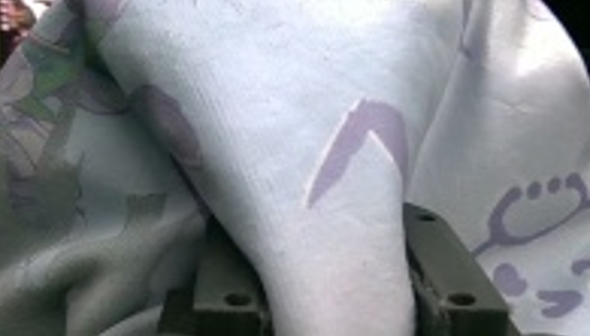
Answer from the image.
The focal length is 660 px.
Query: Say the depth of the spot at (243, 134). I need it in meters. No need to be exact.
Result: ~0.09 meters.
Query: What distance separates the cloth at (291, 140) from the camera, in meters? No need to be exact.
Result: ~0.09 meters.
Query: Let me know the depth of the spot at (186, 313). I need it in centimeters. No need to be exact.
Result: ~9 centimeters.
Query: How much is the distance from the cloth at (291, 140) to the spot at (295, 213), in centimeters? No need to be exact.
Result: ~1 centimeter.
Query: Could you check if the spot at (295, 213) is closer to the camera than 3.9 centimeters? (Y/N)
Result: N.
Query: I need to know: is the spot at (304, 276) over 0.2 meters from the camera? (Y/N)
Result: N.
